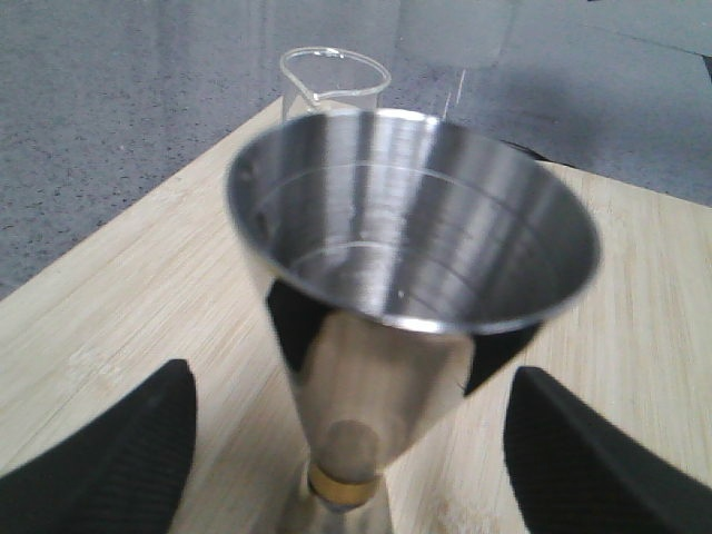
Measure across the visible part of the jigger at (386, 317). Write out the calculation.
True size ≈ 3.7 cm
Endpoints: (276, 334), (583, 288)
Size in pixels = √((583 - 276)² + (334 - 288)²) = 310 px
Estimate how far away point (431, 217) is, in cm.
9.1
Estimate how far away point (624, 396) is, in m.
0.201
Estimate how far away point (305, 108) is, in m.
0.244
